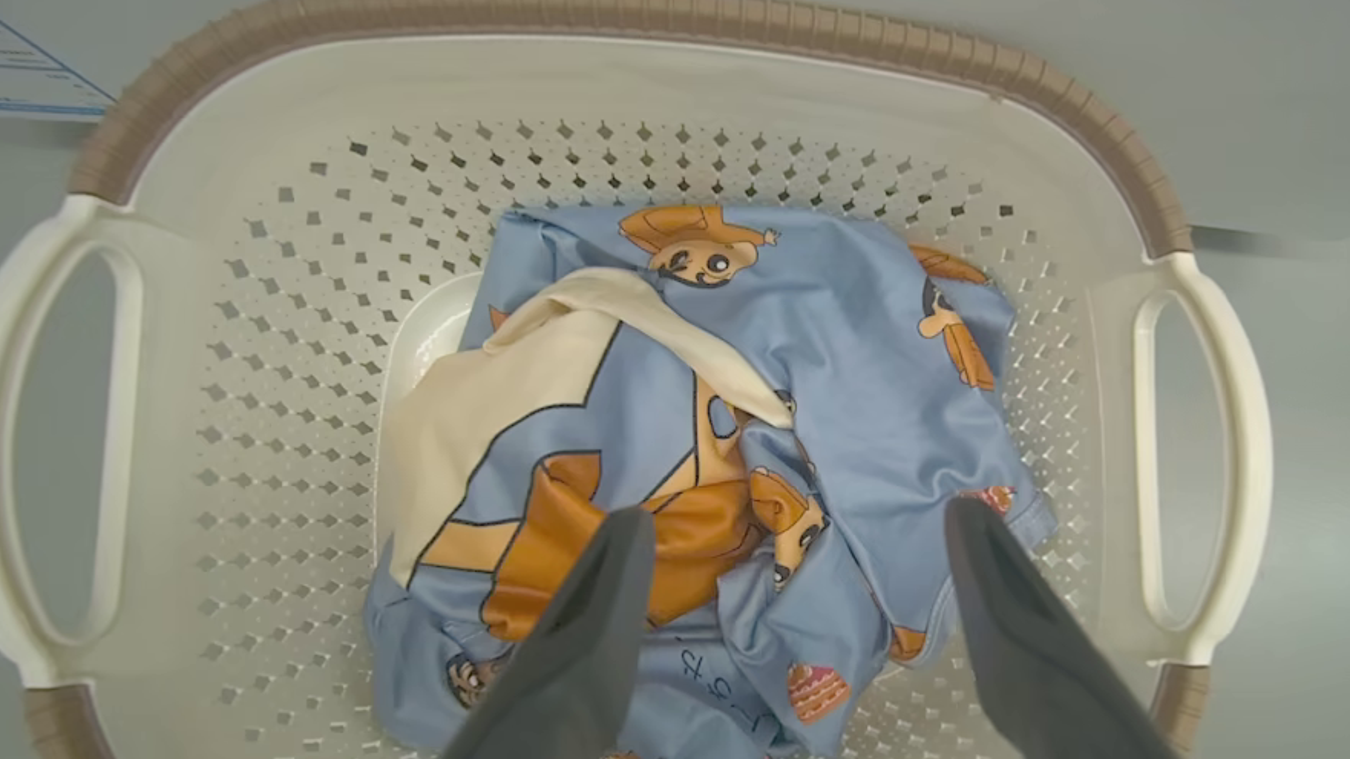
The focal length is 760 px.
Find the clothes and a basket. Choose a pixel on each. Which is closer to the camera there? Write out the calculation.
Clothes: pixel (860, 368), depth ≈ 26.3 cm
Basket: pixel (630, 11), depth ≈ 18.9 cm
Comparison: 18.9 < 26.3
Closer to the camera: basket
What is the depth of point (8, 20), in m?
0.203
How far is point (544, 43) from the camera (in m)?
0.192
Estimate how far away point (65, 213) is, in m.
0.162
